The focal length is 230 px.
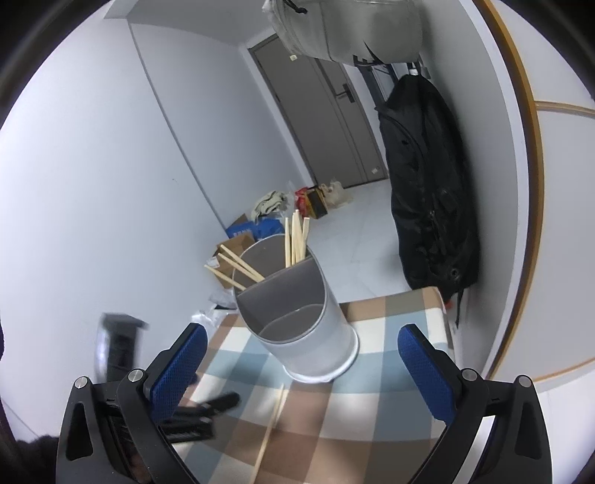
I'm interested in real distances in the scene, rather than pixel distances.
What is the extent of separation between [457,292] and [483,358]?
15.2 centimetres

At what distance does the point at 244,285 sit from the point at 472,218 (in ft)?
1.267

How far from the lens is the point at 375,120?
75.40 inches

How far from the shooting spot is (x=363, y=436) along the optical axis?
0.623 feet

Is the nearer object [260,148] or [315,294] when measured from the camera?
[315,294]

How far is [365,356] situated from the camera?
28.7cm

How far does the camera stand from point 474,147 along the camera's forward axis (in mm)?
225

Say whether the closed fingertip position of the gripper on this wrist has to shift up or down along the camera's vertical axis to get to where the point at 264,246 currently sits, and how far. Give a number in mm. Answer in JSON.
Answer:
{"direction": "up", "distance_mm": 52}

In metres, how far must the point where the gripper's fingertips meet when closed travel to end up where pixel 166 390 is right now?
0.086

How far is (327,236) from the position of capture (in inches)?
65.22

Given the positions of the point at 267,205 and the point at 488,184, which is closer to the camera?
the point at 488,184

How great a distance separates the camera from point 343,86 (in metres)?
1.791

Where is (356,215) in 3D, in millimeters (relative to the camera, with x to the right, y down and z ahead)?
(411, -335, 1751)

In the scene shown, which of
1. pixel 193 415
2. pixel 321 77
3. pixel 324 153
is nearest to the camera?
pixel 193 415

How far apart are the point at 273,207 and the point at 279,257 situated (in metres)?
1.263

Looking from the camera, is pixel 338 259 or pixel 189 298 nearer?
pixel 189 298

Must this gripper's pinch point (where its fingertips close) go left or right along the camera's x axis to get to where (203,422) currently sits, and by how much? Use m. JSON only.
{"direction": "left", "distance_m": 0.087}

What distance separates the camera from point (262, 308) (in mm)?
281

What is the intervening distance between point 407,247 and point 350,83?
2.186m

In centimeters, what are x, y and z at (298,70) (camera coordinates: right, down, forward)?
(-5.8, -196.3, 180.2)

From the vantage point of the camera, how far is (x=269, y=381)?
12.32 inches

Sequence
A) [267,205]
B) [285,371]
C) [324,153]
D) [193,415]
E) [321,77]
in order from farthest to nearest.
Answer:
[324,153] → [321,77] → [267,205] → [285,371] → [193,415]

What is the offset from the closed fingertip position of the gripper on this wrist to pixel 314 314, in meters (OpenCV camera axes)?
(0.010, 0.026, 0.119)

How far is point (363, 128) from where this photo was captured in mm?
2016

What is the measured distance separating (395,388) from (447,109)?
1.333 ft

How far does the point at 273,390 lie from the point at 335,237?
4.484 ft

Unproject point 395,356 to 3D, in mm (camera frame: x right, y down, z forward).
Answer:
(120, 129, 265)
